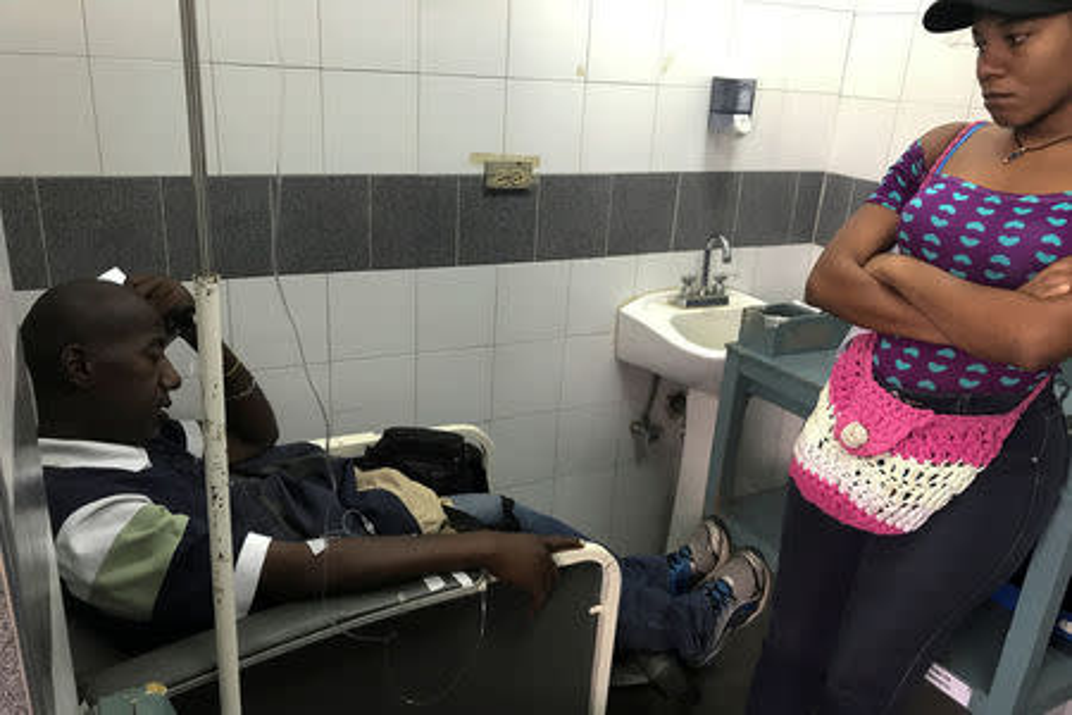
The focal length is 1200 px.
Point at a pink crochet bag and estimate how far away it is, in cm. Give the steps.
Pixel: (889, 449)
Edge pixels: (794, 449), (999, 451)
Apparent span = √((999 - 794)² + (451 - 449)²) = 205 px
Actual span ≈ 29.8 cm
Distance = focal length × actual span / apparent span = 1200 × 29.8 / 205 = 174.4 cm
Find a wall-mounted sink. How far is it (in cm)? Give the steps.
Pixel: (680, 337)
Edge pixels: (615, 337), (734, 337)
Apparent span = 734 - 615 = 119 px
Actual span ≈ 25.8 cm
Distance = focal length × actual span / apparent span = 1200 × 25.8 / 119 = 260.2 cm
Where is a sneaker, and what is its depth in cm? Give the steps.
Pixel: (734, 599)
Edge pixels: (701, 666), (756, 551)
Apparent span = √((756 - 701)² + (666 - 551)²) = 127 px
Actual span ≈ 24.7 cm
Distance = focal length × actual span / apparent span = 1200 × 24.7 / 127 = 233.4 cm
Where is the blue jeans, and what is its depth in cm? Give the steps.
Pixel: (639, 587)
Edge pixels: (458, 494), (708, 639)
Apparent span = √((708 - 458)² + (639 - 494)²) = 289 px
Actual span ≈ 52.5 cm
Distance = focal length × actual span / apparent span = 1200 × 52.5 / 289 = 218.0 cm
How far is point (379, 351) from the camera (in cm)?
242.1
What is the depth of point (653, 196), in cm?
260.3
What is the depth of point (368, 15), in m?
2.16
